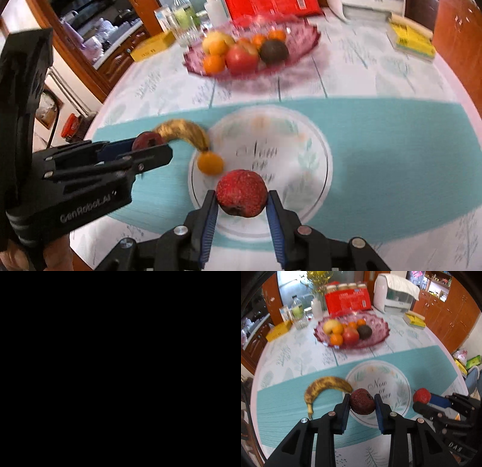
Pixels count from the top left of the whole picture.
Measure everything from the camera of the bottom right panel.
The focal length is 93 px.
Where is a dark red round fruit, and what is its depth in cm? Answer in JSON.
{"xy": [362, 401], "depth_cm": 10.1}
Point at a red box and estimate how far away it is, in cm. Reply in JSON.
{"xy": [347, 302], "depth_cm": 39.9}
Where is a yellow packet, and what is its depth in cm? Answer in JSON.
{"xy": [414, 319], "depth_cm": 43.2}
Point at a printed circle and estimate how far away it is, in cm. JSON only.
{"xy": [381, 385], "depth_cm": 26.4}
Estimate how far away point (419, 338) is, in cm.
41.1
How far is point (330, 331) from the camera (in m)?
0.283
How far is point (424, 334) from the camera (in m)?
0.443
